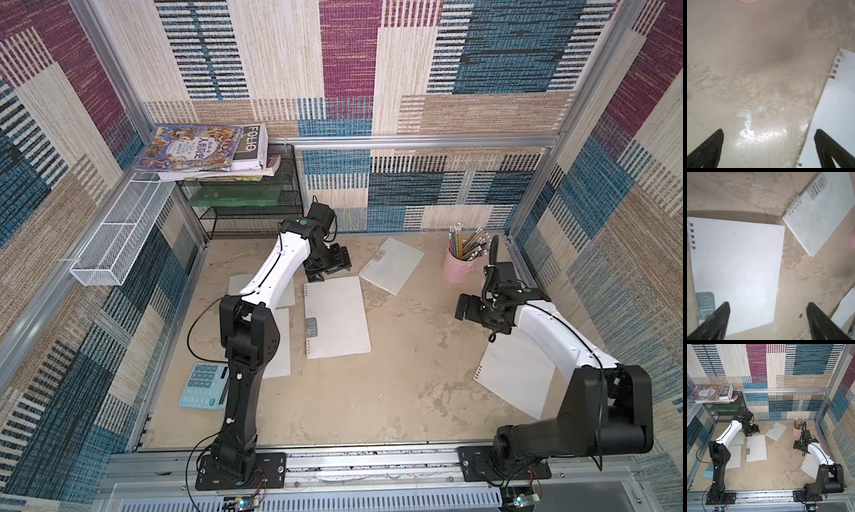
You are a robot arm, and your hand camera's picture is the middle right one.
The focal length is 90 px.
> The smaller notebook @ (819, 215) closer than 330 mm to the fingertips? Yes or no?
Yes
